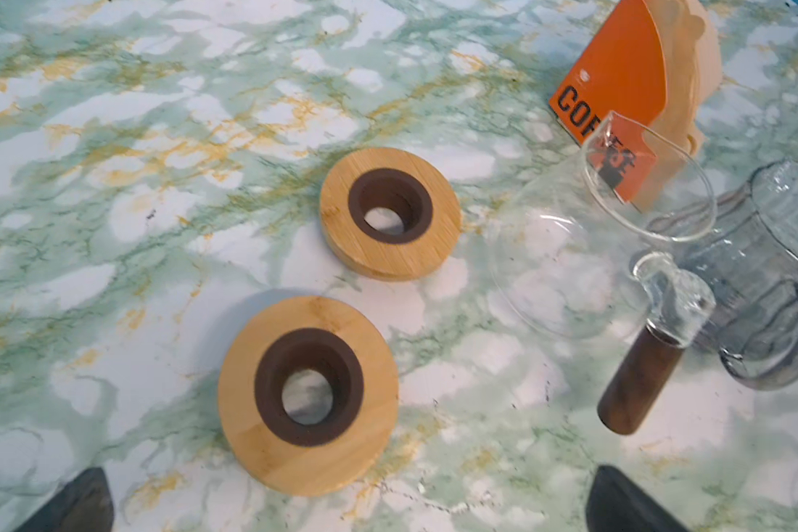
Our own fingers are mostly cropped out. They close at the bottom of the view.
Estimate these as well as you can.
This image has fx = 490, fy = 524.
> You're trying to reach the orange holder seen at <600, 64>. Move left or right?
right
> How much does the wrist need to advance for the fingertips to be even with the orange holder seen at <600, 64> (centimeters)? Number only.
34.0
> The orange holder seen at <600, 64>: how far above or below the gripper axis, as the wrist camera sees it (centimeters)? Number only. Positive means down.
-0.9
